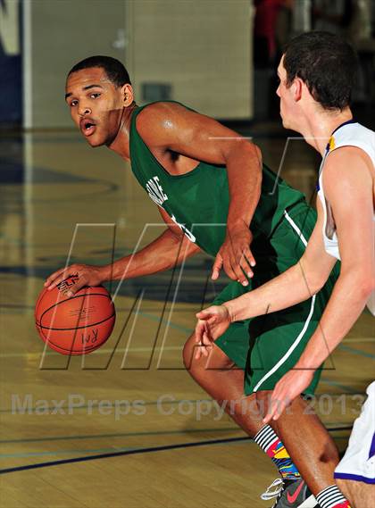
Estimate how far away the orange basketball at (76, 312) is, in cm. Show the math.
Opposite edges: (34, 316), (115, 316)
Actual size ≈ 26.7 cm
Apparent size = 115 - 34 = 81 px
Focal length ≈ 2150 px
Depth = focal length × actual size / apparent size = 2150 × 26.7 / 81 = 708.7 cm
